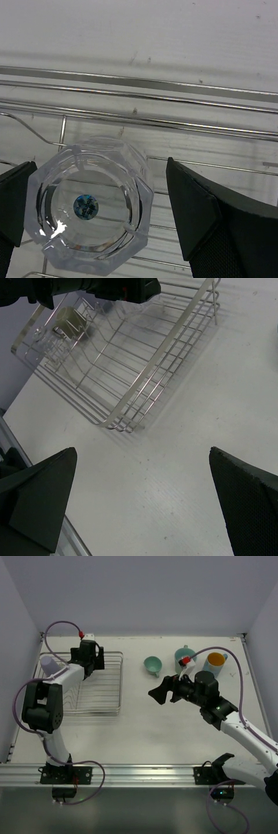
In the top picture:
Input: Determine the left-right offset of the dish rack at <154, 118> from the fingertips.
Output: 2.0 inches to the right
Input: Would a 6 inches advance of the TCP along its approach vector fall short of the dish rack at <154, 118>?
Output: no
